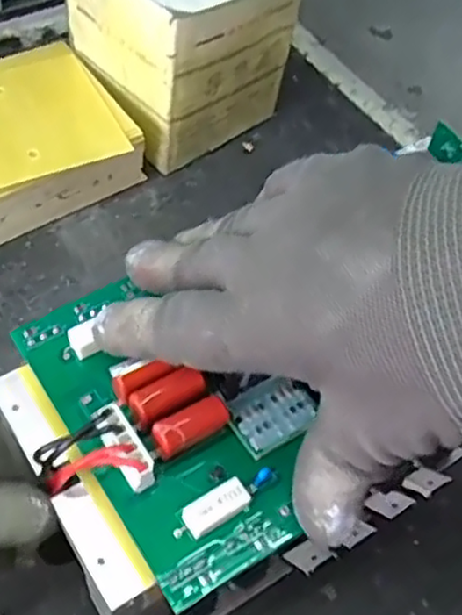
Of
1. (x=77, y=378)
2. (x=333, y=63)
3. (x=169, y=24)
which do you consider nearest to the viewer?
(x=77, y=378)

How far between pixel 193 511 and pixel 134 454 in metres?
0.028

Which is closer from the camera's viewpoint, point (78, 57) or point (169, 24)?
point (169, 24)

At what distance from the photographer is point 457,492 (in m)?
0.366

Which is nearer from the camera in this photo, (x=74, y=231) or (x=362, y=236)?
(x=362, y=236)

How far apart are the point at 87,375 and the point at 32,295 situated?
15.4 cm

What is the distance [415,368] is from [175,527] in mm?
101

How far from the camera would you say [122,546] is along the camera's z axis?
23.2 centimetres

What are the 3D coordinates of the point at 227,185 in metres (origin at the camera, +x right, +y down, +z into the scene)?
(-0.004, -0.082, 0.474)

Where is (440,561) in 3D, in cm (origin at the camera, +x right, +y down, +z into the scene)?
(10.1, 12.5, 33.8)

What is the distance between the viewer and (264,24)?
1.437 feet

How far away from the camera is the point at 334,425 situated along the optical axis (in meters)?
0.216

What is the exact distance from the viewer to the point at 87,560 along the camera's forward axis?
0.227m

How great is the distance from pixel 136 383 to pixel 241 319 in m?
0.054

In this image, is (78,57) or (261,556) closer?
(261,556)

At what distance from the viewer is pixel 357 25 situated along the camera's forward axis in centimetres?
61.9

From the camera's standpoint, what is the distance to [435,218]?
0.633ft

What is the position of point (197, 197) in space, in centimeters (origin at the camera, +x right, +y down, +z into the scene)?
(-2.4, -7.3, 46.5)

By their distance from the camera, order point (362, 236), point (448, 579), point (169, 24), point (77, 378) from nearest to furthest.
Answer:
point (362, 236) < point (77, 378) < point (448, 579) < point (169, 24)

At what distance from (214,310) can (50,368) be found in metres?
0.084

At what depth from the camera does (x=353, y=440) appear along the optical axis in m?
0.214

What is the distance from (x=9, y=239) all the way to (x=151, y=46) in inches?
5.55

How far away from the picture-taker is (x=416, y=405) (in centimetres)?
19.4
